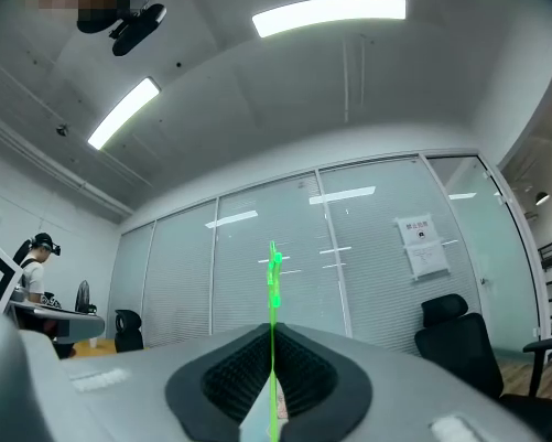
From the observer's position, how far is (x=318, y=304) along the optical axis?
1102mm

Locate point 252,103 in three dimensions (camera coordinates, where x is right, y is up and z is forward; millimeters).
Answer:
(-319, 1685, 2151)

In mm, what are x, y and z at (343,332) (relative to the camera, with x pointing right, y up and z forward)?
(473, -760, 961)

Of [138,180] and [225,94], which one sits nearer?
[225,94]

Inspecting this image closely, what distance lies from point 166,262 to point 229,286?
0.978m

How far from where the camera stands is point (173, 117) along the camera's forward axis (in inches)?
85.25

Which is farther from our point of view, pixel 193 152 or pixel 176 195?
pixel 193 152

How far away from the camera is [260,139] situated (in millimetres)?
2188

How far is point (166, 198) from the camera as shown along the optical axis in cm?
229.6

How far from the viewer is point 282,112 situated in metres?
2.271

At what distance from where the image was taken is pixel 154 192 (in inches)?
99.15

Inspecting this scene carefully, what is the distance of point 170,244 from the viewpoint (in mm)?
1864

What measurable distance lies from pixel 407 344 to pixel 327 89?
2.915 metres

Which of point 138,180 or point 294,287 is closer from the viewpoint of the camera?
point 294,287

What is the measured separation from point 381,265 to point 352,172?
3.027 feet

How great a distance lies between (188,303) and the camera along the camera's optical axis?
4.667ft

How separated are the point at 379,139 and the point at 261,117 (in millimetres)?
1631

